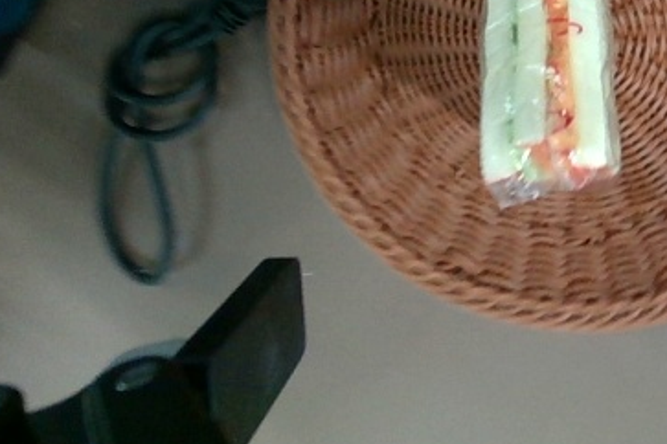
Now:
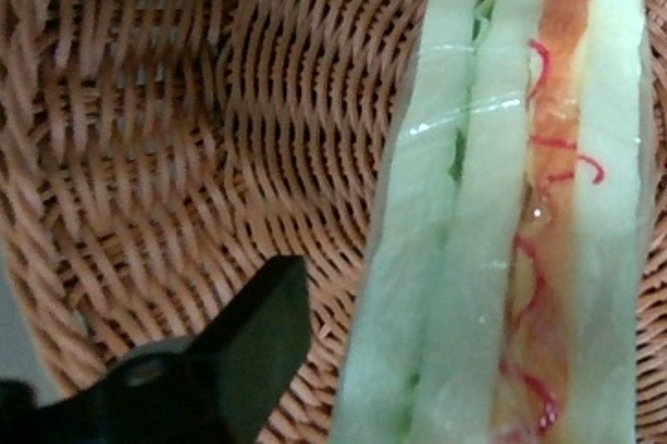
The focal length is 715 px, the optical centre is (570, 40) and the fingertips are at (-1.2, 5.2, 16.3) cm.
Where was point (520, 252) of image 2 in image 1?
[549, 67]
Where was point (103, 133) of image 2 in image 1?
[327, 72]
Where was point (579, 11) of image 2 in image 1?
out of view
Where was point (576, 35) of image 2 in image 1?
out of view
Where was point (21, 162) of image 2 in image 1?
[298, 92]
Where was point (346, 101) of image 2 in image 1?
[448, 37]
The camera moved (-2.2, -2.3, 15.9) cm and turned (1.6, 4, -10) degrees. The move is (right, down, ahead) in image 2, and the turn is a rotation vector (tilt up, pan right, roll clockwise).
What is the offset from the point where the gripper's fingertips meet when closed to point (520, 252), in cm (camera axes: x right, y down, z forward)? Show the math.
In image 1: (549, 67)
Lens distortion: small
Without the rotation = (549, 67) rotated by (-1.6, -4, 10) degrees = (493, 79)
Shift in y = 79 − 252 = -173 px
Pixels from centre = 79 − 40 = 39 px
Depth = (focal length × move down − pixels from centre × move ahead) ÷ shift = (715 × (-2.3) − 39 × 15.9) ÷ (-173) = (-1644.5 − 620.1) ÷ (-173) = -2264.6 ÷ (-173) = 13.1 cm
Right of the camera = (x − centre x) × depth ÷ focal length = (520 − 570) × 13.1 ÷ 715 = -0.9 cm
Down from the camera = (y − centre y) × depth ÷ focal length = (252 − 40) × 13.1 ÷ 715 = 3.9 cm
From the fingertips = (right, down, depth) − fingertips = (-0.9, 3.9, 13.1) − (-1.2, 5.2, 16.3) = (0.3, -1.3, -3.2) cm
Would the fingertips close on that exact spot? no
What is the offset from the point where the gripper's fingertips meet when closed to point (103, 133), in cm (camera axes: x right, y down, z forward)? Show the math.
In image 1: (327, 72)
Lens distortion: small
Without the rotation = (327, 72) rotated by (-1.6, -4, 10) degrees = (266, 45)
Shift in x = 266 − 103 = 163 px
Pixels from centre = 266 − 570 = -304 px
Depth = (focal length × move right − pixels from centre × move ahead) ÷ shift = (715 × (-2.2) − (-304) × 15.9) ÷ 163 = (-1573 − (-4833.6)) ÷ 163 = 3260.6 ÷ 163 = 20.0 cm
Right of the camera = (x − centre x) × depth ÷ focal length = (103 − 570) × 20.0 ÷ 715 = -13.1 cm
Down from the camera = (y − centre y) × depth ÷ focal length = (133 − 40) × 20.0 ÷ 715 = 2.6 cm
From the fingertips = (right, down, depth) − fingertips = (-13.1, 2.6, 20.0) − (-1.2, 5.2, 16.3) = (-11.9, -2.6, 3.7) cm
Would the fingertips close on that exact spot? no
